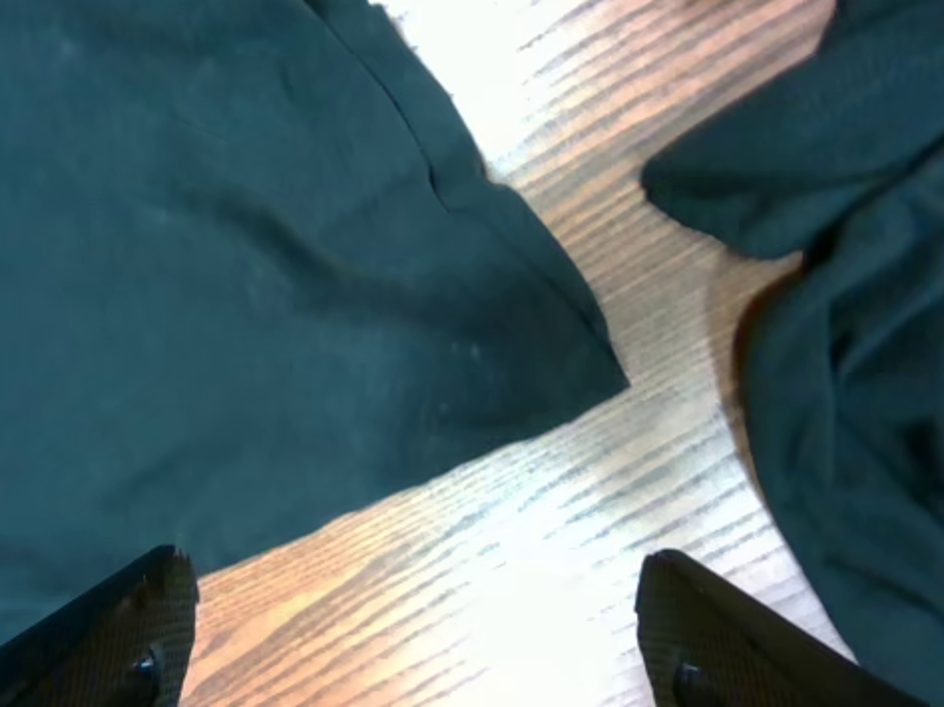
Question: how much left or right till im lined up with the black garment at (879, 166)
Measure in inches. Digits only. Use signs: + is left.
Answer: -5.0

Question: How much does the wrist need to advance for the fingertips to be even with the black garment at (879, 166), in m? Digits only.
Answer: 0.111

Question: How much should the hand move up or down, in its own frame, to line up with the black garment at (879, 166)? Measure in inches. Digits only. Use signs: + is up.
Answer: 1.7

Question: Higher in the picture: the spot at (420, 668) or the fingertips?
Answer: the fingertips

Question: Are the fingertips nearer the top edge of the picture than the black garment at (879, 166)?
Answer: no

